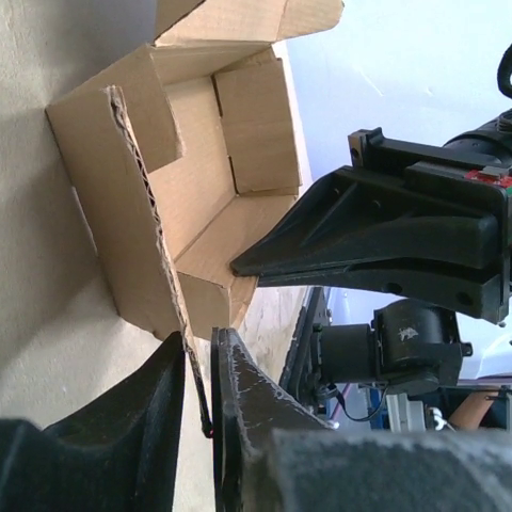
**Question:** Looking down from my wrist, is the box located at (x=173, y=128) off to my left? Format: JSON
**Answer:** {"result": true}

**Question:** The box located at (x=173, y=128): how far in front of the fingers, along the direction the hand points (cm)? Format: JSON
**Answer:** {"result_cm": 5.8}

